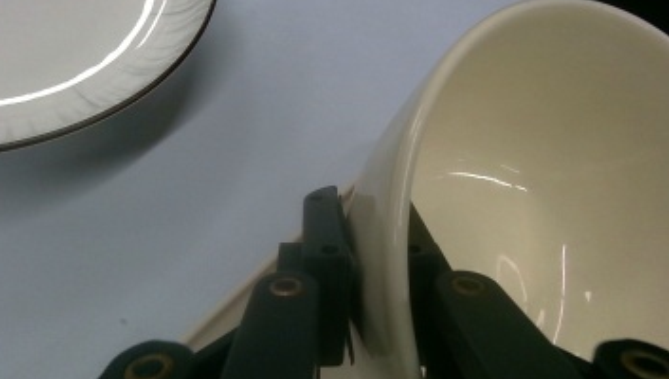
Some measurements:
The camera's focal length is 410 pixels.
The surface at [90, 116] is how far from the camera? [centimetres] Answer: ~13 cm
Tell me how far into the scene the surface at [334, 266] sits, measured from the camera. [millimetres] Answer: ~72 mm
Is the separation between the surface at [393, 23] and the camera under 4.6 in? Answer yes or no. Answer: no
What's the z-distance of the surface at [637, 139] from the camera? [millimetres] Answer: ~109 mm
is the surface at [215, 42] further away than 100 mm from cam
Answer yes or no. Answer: yes
